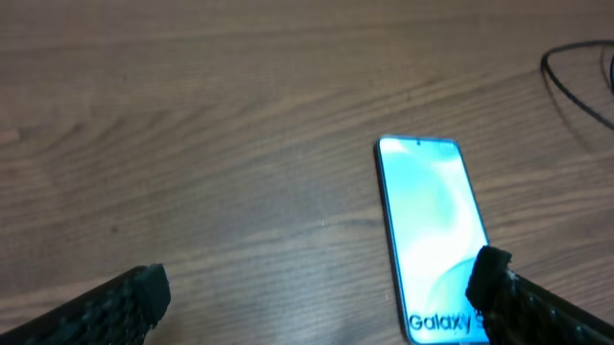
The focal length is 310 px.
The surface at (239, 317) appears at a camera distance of 7.5 inches.
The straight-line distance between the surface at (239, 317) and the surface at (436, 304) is 5.0 inches.
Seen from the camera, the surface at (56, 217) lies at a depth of 8.0 inches.
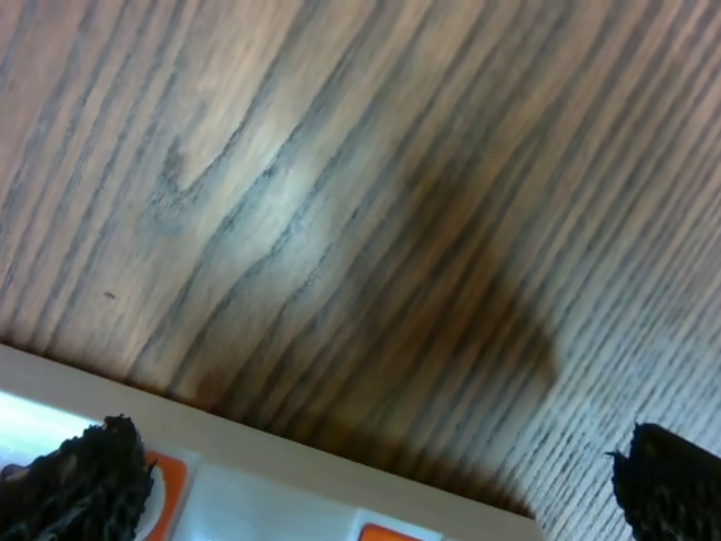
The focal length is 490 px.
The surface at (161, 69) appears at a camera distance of 4.4 inches.
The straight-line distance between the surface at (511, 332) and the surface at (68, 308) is 4.2 inches.
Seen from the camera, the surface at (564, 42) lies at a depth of 4.1 inches.
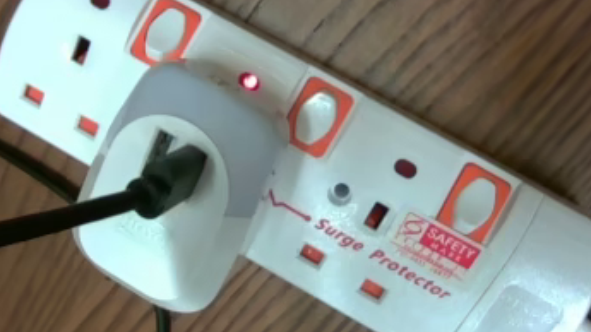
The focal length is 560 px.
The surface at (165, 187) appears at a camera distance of 5.1 inches.
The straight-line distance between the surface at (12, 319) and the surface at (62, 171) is 3.0 inches.
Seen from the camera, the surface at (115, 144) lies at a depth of 5.9 inches.
